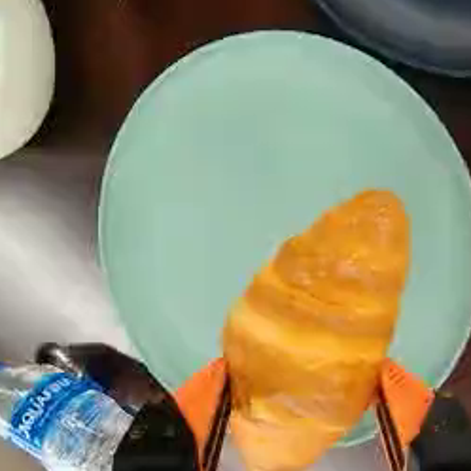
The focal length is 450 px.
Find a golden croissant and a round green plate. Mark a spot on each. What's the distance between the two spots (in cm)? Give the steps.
Golden croissant: pixel (322, 326), depth: about 16.0 cm
Round green plate: pixel (191, 191), depth: about 29.9 cm
Gap across the image: about 11.0 cm
Depth gap = 29.9 - 16.0 = 13.9 cm
Total distance = sqrt(gap across the image^2 + depth gap^2) = sqrt(11.0^2 + 13.9^2) = 17.7 cm
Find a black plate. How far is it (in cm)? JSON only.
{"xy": [426, 23], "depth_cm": 22.7}
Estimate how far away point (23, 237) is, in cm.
37.8
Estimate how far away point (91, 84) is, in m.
0.321
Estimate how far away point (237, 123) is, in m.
0.275
